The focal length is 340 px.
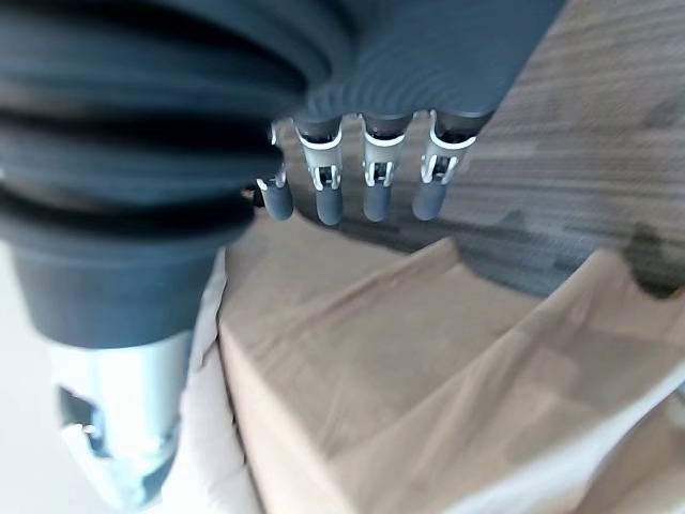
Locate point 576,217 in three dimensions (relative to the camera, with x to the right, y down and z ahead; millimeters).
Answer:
(413, -93, 560)

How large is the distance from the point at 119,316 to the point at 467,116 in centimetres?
10.3

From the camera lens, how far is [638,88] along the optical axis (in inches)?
17.91

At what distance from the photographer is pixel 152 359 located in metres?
0.079

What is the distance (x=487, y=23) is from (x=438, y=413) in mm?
274

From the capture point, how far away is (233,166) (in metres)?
0.062

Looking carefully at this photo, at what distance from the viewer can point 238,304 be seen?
0.482 metres

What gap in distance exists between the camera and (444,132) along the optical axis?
11.3 cm

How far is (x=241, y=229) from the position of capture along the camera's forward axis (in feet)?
0.234

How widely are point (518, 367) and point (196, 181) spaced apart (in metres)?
0.322

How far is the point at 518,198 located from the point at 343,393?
20.80 inches

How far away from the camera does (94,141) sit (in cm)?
4.9

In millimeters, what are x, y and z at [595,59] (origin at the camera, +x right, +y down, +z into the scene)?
(390, -311, 485)

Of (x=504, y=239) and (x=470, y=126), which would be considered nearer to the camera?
(x=470, y=126)

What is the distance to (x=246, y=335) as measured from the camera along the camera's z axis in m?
0.421

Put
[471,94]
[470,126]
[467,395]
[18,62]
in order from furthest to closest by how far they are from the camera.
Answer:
[467,395] > [470,126] > [471,94] > [18,62]

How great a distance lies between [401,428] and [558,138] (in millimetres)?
544

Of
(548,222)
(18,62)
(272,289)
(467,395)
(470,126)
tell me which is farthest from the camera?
(548,222)

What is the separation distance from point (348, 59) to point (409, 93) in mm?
22

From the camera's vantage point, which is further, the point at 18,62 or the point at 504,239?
the point at 504,239

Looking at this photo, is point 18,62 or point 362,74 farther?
point 362,74

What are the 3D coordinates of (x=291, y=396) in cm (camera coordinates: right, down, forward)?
(-3.4, 11.9, 32.7)

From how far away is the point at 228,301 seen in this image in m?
0.491
